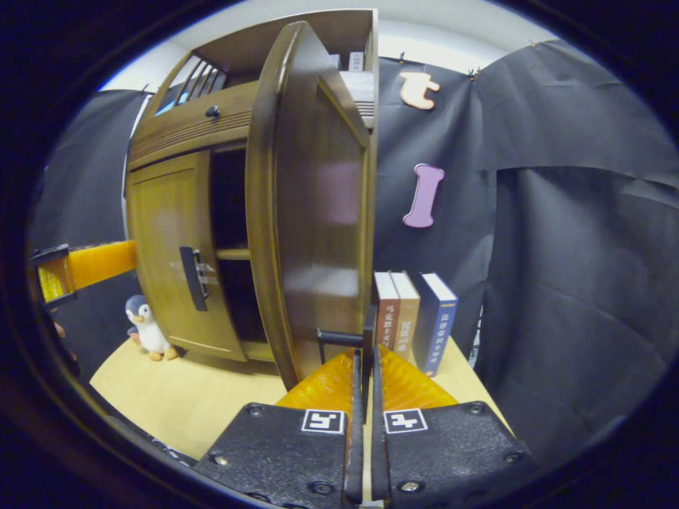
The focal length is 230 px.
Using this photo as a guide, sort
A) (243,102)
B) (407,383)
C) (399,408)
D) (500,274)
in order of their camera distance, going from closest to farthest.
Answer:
1. (399,408)
2. (407,383)
3. (243,102)
4. (500,274)

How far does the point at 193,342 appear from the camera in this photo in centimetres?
47.0

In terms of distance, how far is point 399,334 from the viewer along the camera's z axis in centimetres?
47.7

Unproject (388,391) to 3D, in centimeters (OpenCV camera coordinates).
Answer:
(2.1, 7.1, 8.5)

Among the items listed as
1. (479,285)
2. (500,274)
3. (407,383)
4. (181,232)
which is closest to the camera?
(407,383)

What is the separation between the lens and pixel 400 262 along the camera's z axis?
1072 mm

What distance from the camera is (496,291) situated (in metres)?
0.842

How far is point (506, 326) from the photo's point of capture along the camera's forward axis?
2.311 ft

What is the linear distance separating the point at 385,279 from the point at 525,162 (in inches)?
25.90

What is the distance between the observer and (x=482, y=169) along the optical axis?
0.834 m

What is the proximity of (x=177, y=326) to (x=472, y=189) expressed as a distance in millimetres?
1273

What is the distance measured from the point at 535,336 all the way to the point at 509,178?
676 mm

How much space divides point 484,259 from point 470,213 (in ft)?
0.891

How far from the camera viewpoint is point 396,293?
0.480 metres

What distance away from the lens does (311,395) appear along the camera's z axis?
8.5 cm

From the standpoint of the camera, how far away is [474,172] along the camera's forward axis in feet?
2.884

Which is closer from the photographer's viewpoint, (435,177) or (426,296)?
(426,296)

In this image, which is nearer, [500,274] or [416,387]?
[416,387]

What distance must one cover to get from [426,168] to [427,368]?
891 mm

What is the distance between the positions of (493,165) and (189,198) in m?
1.042

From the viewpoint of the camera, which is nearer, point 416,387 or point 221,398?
point 416,387

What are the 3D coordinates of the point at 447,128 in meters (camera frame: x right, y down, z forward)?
(0.485, -0.684, 0.829)

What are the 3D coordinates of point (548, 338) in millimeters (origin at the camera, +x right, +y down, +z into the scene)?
(607, 282, 411)
